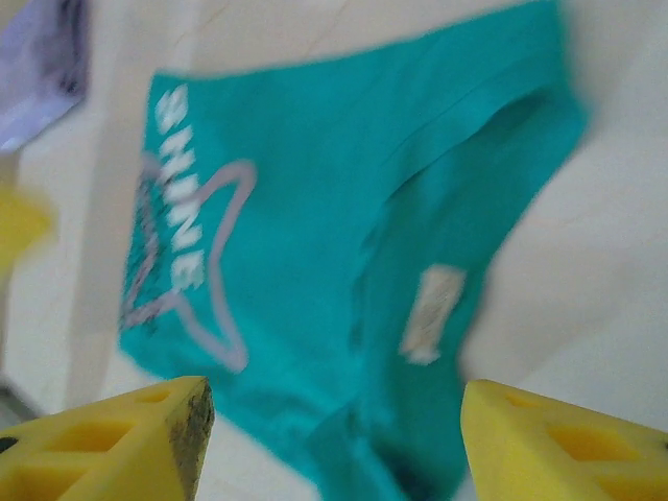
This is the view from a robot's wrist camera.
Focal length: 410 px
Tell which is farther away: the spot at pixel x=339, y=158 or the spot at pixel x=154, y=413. The spot at pixel x=339, y=158.
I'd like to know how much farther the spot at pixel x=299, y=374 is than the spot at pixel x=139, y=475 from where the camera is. Approx. 17.2 cm.
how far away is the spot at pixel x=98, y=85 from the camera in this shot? Approx. 44.6 cm.
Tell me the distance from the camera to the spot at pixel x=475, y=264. Approx. 18.3 cm.
